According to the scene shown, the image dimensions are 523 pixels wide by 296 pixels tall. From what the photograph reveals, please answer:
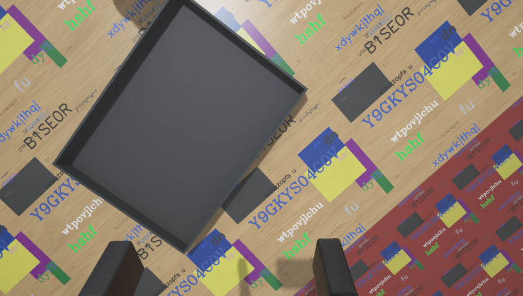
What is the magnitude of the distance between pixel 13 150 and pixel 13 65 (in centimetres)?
9.4

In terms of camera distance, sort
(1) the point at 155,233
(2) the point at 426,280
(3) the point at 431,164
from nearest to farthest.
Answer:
(1) the point at 155,233 < (3) the point at 431,164 < (2) the point at 426,280

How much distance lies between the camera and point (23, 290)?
28.8 cm

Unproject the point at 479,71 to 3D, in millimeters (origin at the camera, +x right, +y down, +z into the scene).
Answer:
(252, -88, 281)

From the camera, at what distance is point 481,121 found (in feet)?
0.94

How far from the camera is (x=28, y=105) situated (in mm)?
271

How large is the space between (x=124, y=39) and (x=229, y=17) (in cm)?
11.9

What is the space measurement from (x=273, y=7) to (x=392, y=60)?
0.15 metres

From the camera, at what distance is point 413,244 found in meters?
1.02

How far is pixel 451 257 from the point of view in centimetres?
102.8

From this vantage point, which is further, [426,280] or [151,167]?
[426,280]

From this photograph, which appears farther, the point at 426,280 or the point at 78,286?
the point at 426,280

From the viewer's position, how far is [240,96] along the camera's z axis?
0.27m

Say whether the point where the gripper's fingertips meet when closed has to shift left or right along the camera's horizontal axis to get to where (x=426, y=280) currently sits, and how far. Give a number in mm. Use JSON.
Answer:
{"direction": "right", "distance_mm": 717}

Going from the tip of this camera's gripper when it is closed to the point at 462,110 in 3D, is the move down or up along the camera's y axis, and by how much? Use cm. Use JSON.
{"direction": "up", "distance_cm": 8.6}

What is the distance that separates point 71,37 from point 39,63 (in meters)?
0.05

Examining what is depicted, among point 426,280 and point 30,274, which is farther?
point 426,280

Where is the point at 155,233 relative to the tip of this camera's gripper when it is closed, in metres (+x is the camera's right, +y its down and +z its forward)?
(-0.103, 0.051, 0.170)

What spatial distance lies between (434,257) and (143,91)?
125.9 centimetres

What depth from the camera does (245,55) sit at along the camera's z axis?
0.27 metres

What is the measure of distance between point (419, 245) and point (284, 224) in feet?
3.34

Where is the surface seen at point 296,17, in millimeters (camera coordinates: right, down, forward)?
(39, -146, 271)

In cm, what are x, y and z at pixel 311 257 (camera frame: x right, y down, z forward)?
(6.1, 13.3, 29.5)

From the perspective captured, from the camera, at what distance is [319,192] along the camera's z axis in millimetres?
288

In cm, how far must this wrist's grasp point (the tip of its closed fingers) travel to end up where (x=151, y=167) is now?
21.2

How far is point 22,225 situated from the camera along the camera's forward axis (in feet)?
0.93

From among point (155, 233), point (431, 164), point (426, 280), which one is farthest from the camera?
point (426, 280)
